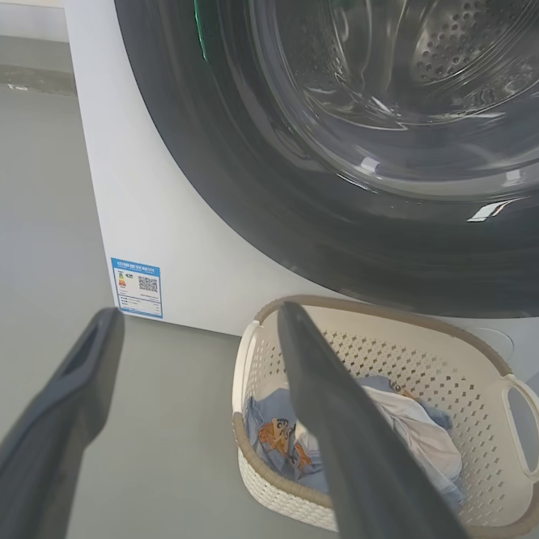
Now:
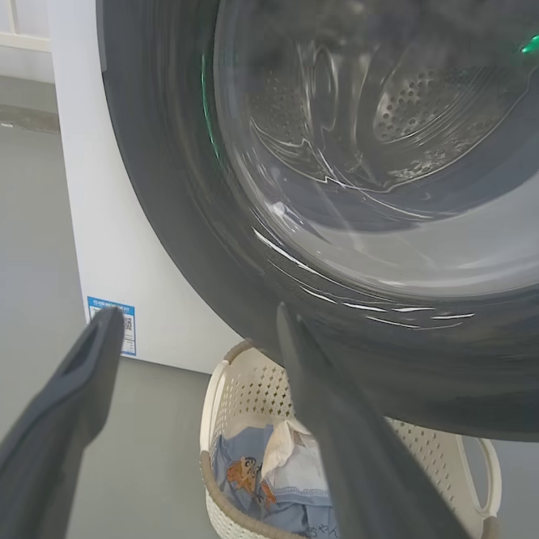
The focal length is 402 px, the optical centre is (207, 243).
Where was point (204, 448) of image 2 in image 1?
[236, 410]
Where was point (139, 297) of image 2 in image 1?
[166, 258]
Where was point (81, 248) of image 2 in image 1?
[102, 208]
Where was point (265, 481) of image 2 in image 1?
[298, 442]
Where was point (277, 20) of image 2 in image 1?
out of view
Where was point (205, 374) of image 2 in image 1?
[236, 336]
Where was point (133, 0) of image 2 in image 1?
out of view
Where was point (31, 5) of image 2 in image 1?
out of view
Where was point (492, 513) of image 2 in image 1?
out of view
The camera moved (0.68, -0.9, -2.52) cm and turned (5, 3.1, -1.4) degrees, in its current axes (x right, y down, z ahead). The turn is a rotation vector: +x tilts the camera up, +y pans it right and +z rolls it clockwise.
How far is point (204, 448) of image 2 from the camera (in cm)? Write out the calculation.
Match in image 1: (236, 410)
Lens distortion: small
Without the rotation = (236, 410) rotated by (-5, -3.1, 1.4) degrees = (210, 453)
Disparity in x = 210 − 204 = 6 px, too small to triangulate
Estimated depth ≈ 37.2 cm
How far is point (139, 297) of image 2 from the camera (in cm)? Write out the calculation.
Match in image 1: (166, 258)
Lens distortion: small
Without the rotation = (166, 258) rotated by (-5, -3.1, 1.4) degrees = (143, 292)
Disparity in y = 292 − 297 = -5 px, too small to triangulate
Estimated depth ≈ 49.8 cm
